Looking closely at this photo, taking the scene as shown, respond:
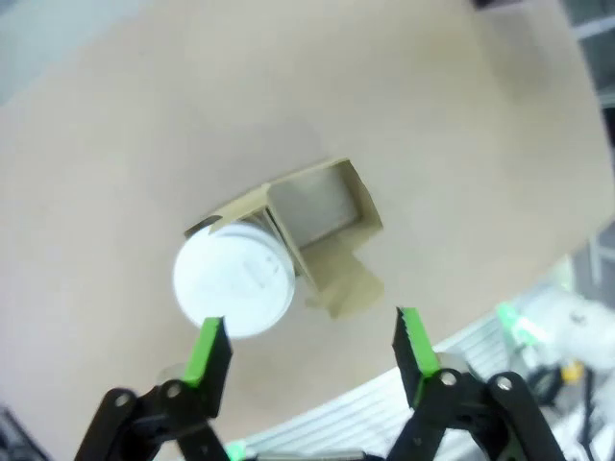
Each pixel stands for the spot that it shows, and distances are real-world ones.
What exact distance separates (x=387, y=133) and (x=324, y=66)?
11.4 cm

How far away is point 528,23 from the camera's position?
1.342 ft

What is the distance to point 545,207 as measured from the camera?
1.518ft

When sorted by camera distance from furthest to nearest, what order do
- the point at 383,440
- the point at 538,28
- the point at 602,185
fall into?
the point at 383,440 → the point at 602,185 → the point at 538,28

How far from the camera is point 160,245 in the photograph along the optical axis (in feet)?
1.33

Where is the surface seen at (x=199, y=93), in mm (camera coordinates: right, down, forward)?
(-129, -170, 381)

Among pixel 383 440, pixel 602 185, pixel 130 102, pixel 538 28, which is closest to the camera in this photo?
pixel 130 102

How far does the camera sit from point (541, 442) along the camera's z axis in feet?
0.21

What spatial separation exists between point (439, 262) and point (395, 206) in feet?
0.34

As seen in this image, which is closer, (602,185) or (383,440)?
(602,185)

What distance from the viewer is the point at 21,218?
37.1 cm

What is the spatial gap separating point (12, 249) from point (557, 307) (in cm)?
96.4

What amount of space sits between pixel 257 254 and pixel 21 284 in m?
0.41

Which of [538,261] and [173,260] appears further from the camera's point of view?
[538,261]

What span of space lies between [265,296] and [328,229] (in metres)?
0.19

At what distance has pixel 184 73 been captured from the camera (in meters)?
0.37

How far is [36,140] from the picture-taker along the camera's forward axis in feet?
1.18

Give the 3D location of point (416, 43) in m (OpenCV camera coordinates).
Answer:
(0.145, -0.254, 0.399)

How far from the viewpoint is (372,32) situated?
0.39 m

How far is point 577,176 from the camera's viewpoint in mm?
463

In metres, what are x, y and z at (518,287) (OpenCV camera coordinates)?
(0.334, 0.082, 0.479)

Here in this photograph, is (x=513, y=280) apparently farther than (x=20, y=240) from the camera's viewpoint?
Yes

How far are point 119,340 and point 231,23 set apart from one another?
1.442ft
